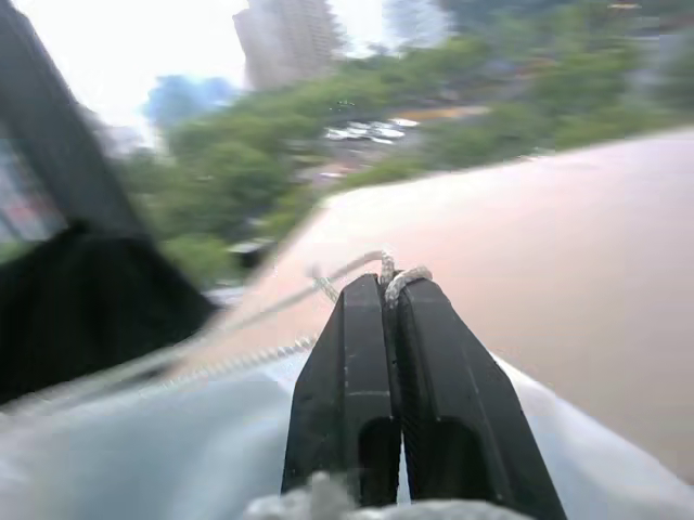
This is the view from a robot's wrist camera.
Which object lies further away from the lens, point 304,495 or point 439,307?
Point 439,307

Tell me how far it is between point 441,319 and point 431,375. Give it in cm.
Roughly 1.4 centimetres

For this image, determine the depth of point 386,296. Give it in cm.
Roughly 8.6 centimetres

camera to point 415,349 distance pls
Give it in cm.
Roughly 6.7 centimetres

